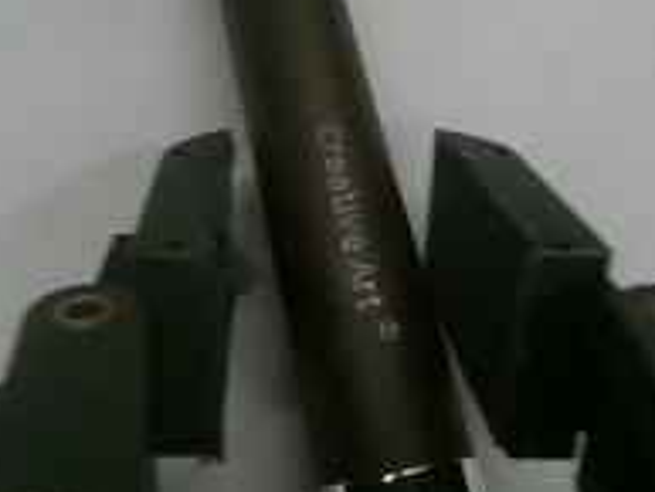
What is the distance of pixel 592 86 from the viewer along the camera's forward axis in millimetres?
124

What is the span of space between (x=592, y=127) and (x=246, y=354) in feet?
0.218

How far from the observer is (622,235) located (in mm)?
117

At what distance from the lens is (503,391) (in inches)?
3.07

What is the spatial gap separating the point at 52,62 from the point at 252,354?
58 mm

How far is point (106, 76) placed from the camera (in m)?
0.116

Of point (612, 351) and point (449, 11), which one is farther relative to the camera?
point (449, 11)

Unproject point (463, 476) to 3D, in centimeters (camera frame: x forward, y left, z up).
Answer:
(8.4, -1.5, -2.5)

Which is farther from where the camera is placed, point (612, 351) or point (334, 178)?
point (334, 178)

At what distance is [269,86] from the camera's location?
0.098 metres

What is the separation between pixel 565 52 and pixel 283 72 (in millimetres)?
54

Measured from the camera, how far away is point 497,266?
0.256ft

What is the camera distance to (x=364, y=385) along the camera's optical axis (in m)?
0.086

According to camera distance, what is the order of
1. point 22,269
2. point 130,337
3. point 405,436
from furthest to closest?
point 22,269, point 405,436, point 130,337

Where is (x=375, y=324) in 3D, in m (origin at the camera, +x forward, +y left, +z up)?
(0.088, -0.005, -0.009)

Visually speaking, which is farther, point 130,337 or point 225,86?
point 225,86

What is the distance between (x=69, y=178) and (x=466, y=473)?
7.0 cm

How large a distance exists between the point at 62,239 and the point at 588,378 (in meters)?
0.074

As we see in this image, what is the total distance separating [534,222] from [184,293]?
35mm

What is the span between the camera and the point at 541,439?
7.9 cm

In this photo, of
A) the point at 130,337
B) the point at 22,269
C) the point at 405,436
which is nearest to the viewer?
the point at 130,337

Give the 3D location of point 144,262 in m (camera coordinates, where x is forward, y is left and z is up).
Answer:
(0.069, 0.017, -0.002)

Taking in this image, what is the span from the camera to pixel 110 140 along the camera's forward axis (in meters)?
0.113
